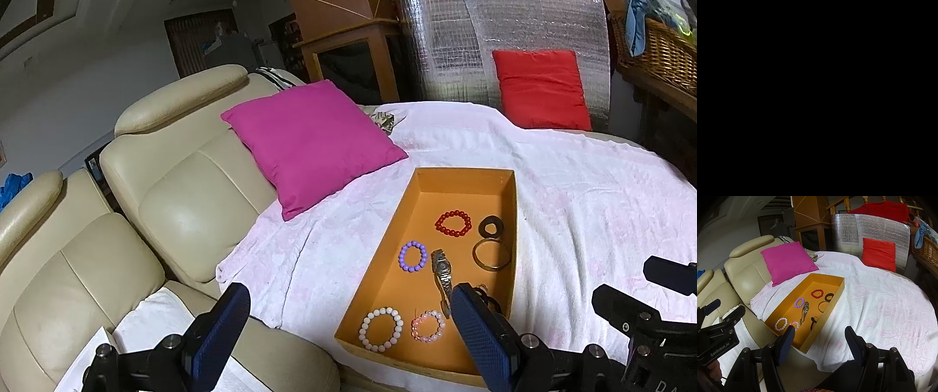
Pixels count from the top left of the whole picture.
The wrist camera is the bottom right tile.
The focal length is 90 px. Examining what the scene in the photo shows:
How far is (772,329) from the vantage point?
1.147 feet

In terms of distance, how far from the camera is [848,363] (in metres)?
0.255

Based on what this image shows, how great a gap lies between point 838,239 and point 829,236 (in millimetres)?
130

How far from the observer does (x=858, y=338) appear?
0.086 m

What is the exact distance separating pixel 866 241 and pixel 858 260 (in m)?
0.368

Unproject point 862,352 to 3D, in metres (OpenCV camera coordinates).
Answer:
(0.038, 0.044, 0.067)

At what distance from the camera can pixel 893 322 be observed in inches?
10.85

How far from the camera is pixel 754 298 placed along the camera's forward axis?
22.22 inches

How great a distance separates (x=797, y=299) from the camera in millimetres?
447

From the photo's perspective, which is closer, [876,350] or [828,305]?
[876,350]

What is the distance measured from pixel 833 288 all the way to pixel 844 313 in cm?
15.8

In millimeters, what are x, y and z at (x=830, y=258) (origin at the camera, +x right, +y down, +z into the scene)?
(106, -404, 781)

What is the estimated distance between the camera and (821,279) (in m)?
0.501

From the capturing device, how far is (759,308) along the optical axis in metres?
0.498

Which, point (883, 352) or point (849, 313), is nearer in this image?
point (883, 352)

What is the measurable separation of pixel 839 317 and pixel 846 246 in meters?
1.081

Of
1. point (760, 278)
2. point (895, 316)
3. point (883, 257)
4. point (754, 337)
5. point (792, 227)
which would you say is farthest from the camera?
point (792, 227)
